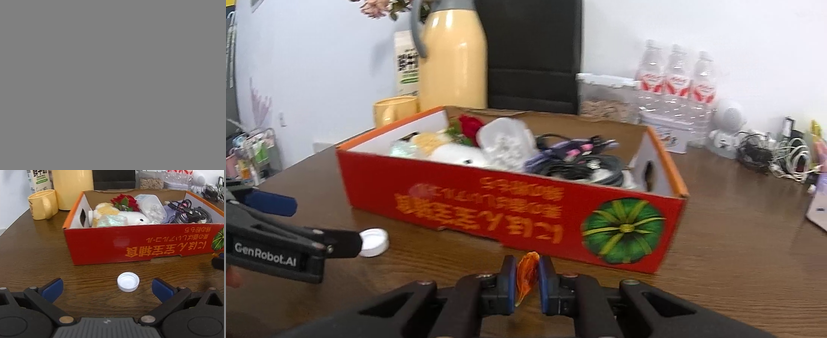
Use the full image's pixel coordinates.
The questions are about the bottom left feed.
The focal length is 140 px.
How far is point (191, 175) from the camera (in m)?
0.550
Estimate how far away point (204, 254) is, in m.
0.232
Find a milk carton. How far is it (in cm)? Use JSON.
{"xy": [37, 171], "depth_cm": 43.9}
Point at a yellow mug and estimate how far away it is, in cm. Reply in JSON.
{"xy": [43, 206], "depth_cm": 36.0}
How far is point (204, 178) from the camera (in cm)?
53.9
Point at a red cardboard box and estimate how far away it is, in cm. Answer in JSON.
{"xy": [146, 243], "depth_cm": 20.5}
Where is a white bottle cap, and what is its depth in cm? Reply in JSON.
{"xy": [128, 282], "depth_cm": 18.7}
